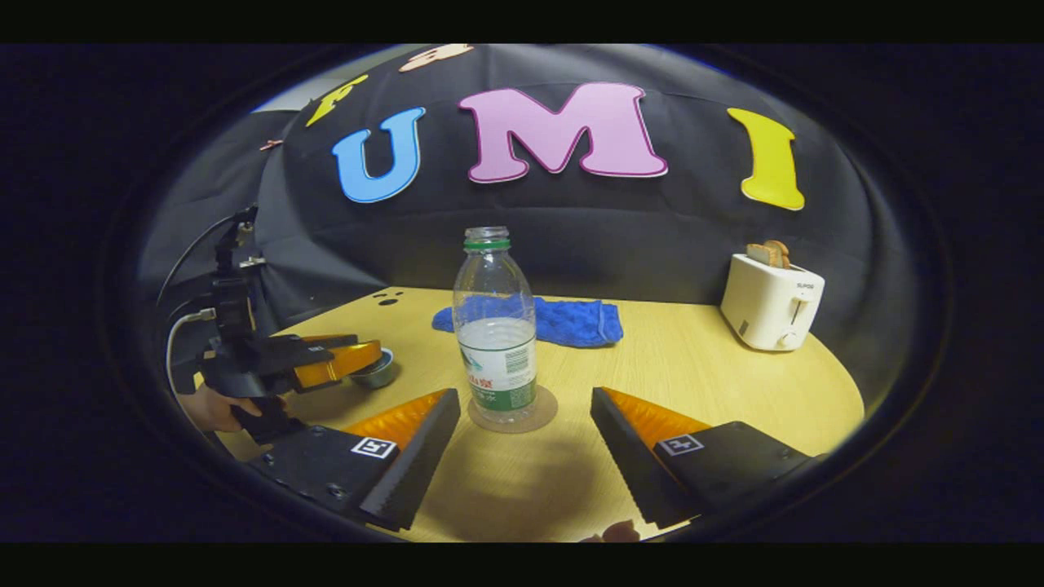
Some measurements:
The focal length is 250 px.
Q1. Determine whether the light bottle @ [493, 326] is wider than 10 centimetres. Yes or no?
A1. no

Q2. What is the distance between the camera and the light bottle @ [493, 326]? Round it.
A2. The light bottle @ [493, 326] sits 0.18 metres from the camera.

